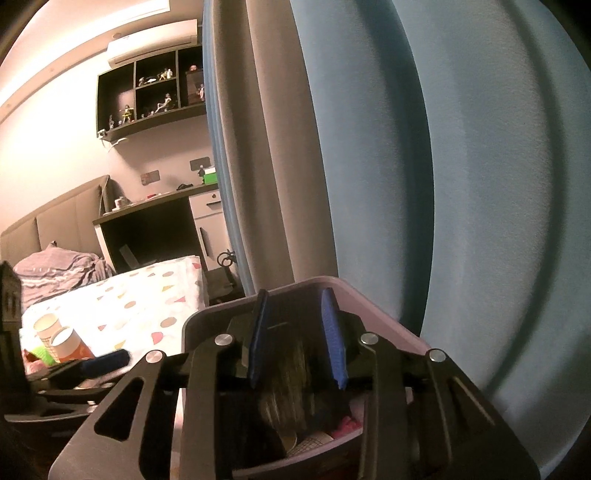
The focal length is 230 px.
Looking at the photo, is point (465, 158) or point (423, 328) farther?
point (423, 328)

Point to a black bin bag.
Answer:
(292,399)

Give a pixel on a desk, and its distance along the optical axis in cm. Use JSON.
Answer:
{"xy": [159, 222], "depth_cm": 145.9}

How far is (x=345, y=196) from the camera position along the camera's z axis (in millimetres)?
251

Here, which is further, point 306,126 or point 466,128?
point 306,126

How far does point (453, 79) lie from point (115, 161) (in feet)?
7.229

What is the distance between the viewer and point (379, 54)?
14.0 cm

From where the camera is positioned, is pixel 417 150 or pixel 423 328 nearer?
pixel 417 150

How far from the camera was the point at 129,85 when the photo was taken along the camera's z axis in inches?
47.18

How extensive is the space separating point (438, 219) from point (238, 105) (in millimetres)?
382

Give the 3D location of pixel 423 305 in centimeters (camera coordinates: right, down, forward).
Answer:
(13.6, 6.7, 20.7)

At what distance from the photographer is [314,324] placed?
0.355 m

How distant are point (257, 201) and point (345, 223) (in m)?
0.212

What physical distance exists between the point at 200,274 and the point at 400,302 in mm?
445

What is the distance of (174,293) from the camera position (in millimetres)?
433

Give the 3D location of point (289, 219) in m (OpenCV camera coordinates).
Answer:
(-0.007, -0.036, 0.364)

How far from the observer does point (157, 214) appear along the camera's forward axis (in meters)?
1.434

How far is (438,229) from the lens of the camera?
5.93 inches

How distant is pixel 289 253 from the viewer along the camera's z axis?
40.0cm
